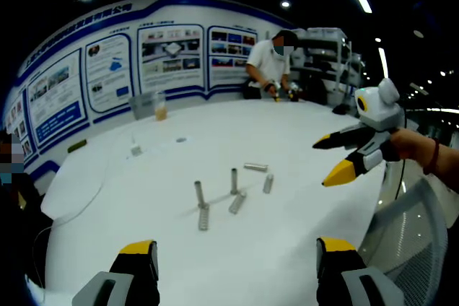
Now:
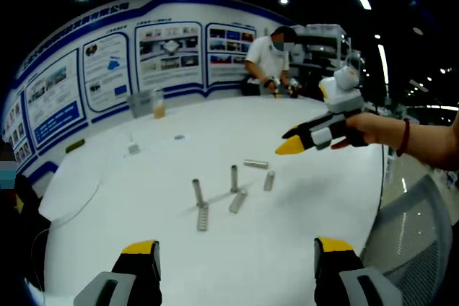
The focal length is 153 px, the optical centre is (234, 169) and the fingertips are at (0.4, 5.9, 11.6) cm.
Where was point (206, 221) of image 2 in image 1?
[207, 221]
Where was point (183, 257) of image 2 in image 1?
[184, 256]
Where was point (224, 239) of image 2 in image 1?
[223, 238]
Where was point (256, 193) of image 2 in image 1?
[255, 195]
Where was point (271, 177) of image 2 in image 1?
[270, 180]
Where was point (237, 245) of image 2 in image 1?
[237, 244]
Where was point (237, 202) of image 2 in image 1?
[236, 203]
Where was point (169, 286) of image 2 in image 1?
[169, 284]
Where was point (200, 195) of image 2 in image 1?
[201, 196]
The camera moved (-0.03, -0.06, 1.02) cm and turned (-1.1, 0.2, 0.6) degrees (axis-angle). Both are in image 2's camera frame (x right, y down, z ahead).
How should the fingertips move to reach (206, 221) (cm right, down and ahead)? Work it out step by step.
Same point in image 1: (207, 221)
Lens distortion: small
Without the rotation = (207, 221) rotated by (1.1, -0.2, -0.6) degrees = (207, 218)
Disparity in y = 218 - 221 = -3 px, too small to triangulate
Depth by eye ≈ 24.3 cm
Right of the camera ≈ -4.6 cm
Down from the camera ≈ 8.7 cm
From the fingertips = (right, down, depth) - fingertips = (-4.6, 8.7, 24.3) - (0.4, 5.9, 11.6) = (-5.0, 2.8, 12.7) cm
Would closing now pinch that exact spot? no
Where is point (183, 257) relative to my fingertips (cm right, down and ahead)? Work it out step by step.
Same point in image 1: (184, 256)
Lens distortion: too large to triangulate
Depth by eye ≈ 19.0 cm
Right of the camera ≈ -7.4 cm
Down from the camera ≈ 12.9 cm
From the fingertips = (right, down, depth) - fingertips = (-7.4, 12.9, 19.0) - (0.4, 5.9, 11.6) = (-7.8, 7.0, 7.4) cm
Would closing now pinch that exact spot? no
